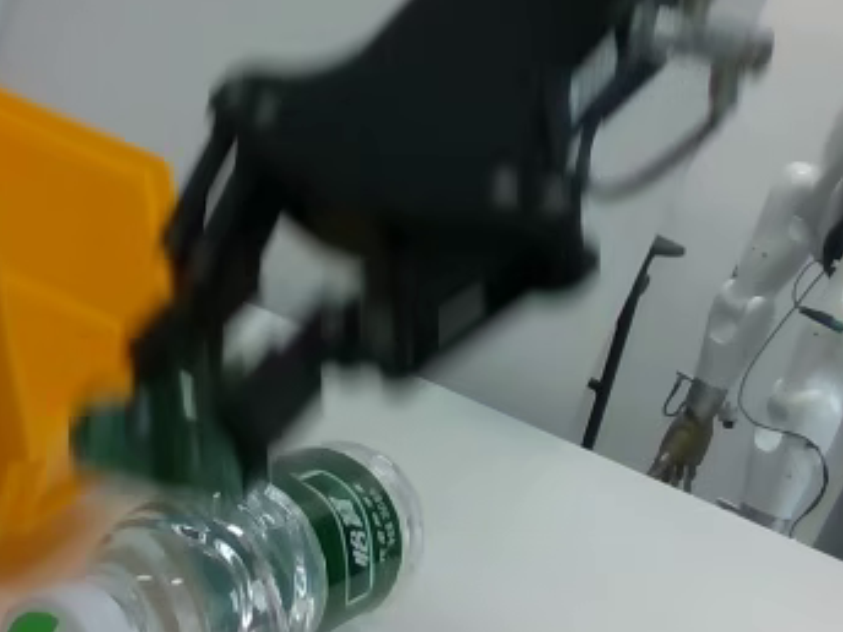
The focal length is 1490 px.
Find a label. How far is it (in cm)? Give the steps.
Location: (356, 520)
Opposite edges: (321, 449), (370, 608)
Size in pixels = √((370 − 321)² + (608 − 449)²) = 166 px
True size ≈ 5.2 cm
Distance from the camera = focal length × true size ÷ size in pixels = 1490 × 5.2 ÷ 166 = 46.7 cm
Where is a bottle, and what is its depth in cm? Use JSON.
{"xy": [202, 594], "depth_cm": 39.7}
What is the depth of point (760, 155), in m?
2.672
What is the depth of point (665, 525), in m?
0.733
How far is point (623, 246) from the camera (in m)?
0.826
